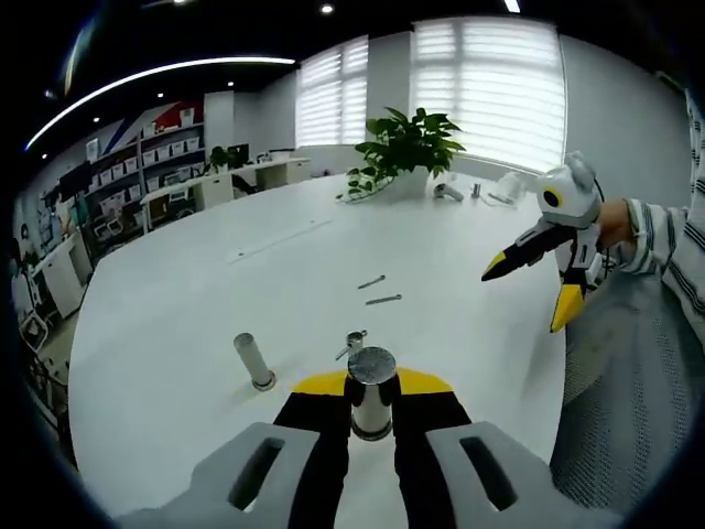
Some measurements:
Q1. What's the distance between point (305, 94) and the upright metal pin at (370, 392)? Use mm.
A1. 4495 millimetres

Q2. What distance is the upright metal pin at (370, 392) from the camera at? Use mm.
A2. 88 millimetres

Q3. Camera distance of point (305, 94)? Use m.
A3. 3.140 metres

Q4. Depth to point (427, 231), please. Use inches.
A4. 21.5 inches

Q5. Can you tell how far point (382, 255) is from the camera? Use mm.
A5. 440 millimetres

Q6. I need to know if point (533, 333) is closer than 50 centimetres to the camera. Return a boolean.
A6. true

